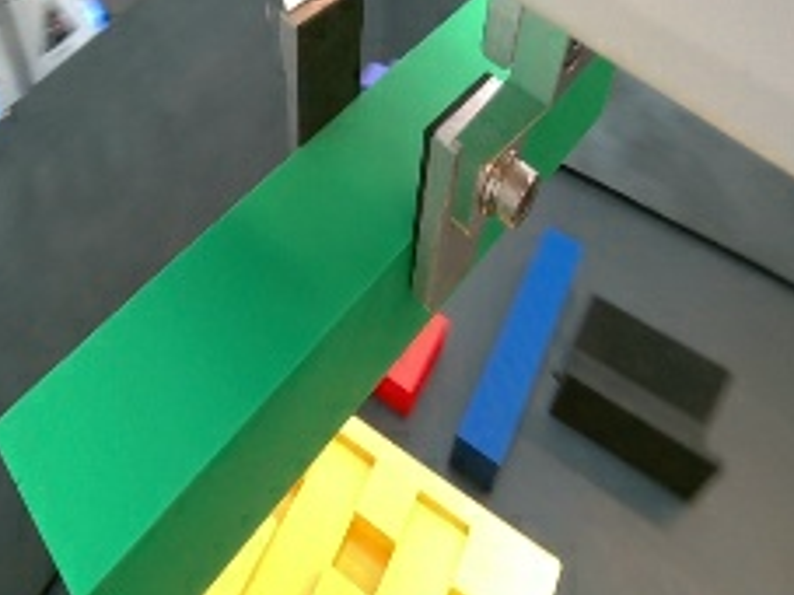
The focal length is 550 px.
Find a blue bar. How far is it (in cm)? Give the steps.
Location: (487, 428)
Edges: (493, 347), (541, 368)
Size in pixels = sqrt((541 - 493)**2 + (368 - 347)**2) = 52 px
Actual size ~ 4.0 cm
Depth = focal length * actual size / size in pixels = 550 * 4.0 / 52 = 42.3 cm
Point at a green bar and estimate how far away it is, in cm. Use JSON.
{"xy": [145, 463], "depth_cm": 11.6}
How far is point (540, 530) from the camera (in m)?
0.422
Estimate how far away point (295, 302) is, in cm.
13.5
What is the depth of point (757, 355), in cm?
49.6
